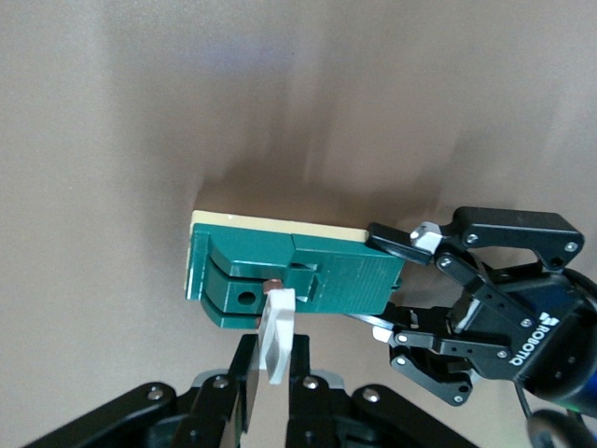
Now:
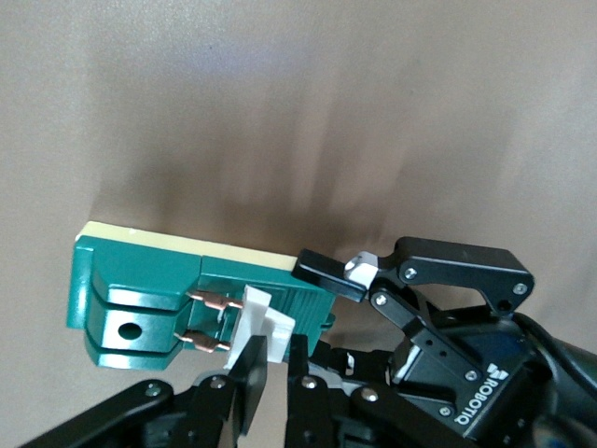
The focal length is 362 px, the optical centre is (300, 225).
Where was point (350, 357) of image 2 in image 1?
[413, 313]
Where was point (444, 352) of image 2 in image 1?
[502, 304]
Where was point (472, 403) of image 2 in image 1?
[525, 347]
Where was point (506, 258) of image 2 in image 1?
[557, 220]
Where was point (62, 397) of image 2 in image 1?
[174, 357]
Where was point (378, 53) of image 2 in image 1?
[435, 44]
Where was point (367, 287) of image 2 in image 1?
[432, 252]
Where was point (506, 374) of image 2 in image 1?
[556, 321]
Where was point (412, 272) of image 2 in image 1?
[474, 237]
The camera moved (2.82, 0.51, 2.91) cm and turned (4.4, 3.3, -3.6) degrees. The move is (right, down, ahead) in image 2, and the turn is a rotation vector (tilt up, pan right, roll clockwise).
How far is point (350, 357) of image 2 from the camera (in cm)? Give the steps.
Match in image 1: (413, 313)
Lens distortion: small
Without the rotation = (413, 313) rotated by (-4.4, -3.3, 3.6) degrees = (386, 348)
Disparity in x = 386 − 350 = 36 px
Pixels from centre = 386 − 300 = 86 px
Depth = (focal length × move right − pixels from centre × move ahead) ÷ disparity = (362 × 2.82 − 86 × 2.91) ÷ 36 = (1020.84 − 250.26) ÷ 36 = 770.58 ÷ 36 = 21.4 cm
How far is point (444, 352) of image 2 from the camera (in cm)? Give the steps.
Match in image 1: (502, 304)
Lens distortion: small
Without the rotation = (502, 304) rotated by (-4.4, -3.3, 3.6) degrees = (473, 343)
Disparity in x = 473 − 444 = 29 px
Pixels from centre = 473 − 300 = 173 px
Depth = (focal length × move right − pixels from centre × move ahead) ÷ disparity = (362 × 2.82 − 173 × 2.91) ÷ 29 = (1020.84 − 503.43) ÷ 29 = 517.41 ÷ 29 = 17.8 cm
